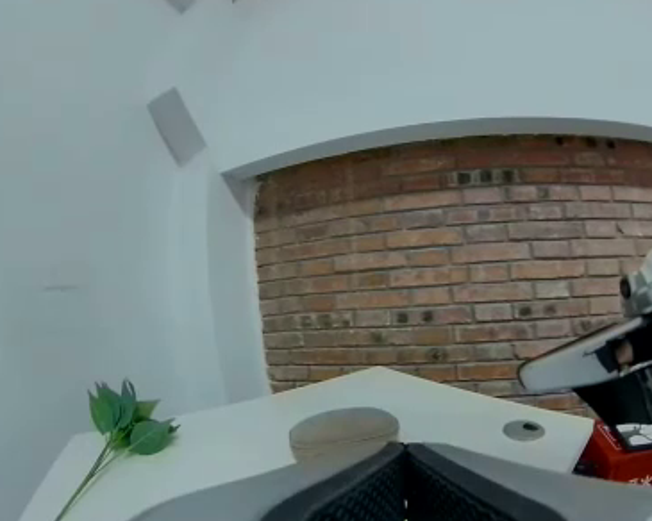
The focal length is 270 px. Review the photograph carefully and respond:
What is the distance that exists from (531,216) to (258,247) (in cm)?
90.3

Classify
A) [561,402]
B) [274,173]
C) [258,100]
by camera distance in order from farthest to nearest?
1. [274,173]
2. [258,100]
3. [561,402]

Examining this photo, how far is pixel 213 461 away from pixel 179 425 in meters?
0.19

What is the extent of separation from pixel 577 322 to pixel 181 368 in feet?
4.03

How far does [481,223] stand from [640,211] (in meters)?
0.55

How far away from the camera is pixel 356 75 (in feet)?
2.43

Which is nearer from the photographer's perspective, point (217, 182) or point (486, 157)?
point (486, 157)

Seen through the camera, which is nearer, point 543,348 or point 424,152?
point 543,348

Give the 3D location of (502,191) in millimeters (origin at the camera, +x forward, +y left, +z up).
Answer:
(681, -500, 225)

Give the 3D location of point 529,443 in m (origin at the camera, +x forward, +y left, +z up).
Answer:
(0.245, -0.273, -0.251)

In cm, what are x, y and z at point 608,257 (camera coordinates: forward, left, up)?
(52.2, -80.7, 5.1)

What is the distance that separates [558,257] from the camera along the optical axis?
59.1cm

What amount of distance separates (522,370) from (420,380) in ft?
1.62

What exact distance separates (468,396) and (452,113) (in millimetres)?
697

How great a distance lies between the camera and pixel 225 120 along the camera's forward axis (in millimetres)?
909

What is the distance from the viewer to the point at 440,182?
762 mm

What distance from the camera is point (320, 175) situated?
3.046 ft

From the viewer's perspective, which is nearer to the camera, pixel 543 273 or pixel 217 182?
pixel 543 273

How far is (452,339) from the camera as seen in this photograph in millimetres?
692

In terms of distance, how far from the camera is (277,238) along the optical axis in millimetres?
971

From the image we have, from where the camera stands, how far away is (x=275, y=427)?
451 mm

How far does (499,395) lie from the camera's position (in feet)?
2.00

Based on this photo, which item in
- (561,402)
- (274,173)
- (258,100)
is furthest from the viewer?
(274,173)
